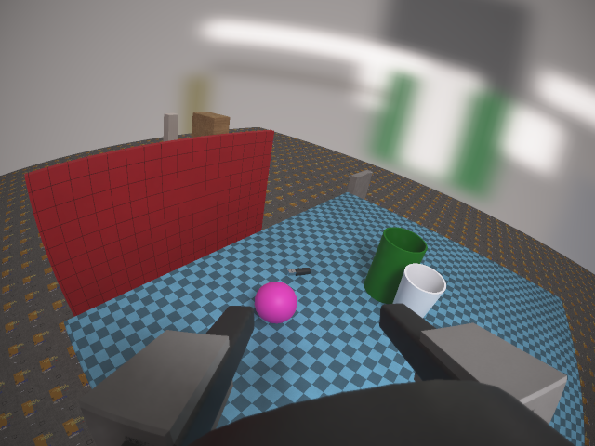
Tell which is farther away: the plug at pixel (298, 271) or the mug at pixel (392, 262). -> Given the plug at pixel (298, 271) and the mug at pixel (392, 262), the farther one from the lens is the plug.
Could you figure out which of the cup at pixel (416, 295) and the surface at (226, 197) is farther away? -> Depth comparison of the cup at pixel (416, 295) and the surface at (226, 197): the farther is the surface at (226, 197).
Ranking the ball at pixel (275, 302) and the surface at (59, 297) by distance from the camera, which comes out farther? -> Of the pair the ball at pixel (275, 302) and the surface at (59, 297), the one farther out is the surface at (59, 297).
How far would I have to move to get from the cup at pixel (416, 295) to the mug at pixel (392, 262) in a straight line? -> The straight-line distance between the cup at pixel (416, 295) and the mug at pixel (392, 262) is 2.9 inches.
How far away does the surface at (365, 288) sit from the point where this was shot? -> From the look of it, the surface at (365, 288) is 17.3 inches from the camera.
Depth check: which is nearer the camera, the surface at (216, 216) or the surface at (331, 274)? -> Of the surface at (216, 216) and the surface at (331, 274), the shallower in depth is the surface at (331, 274).
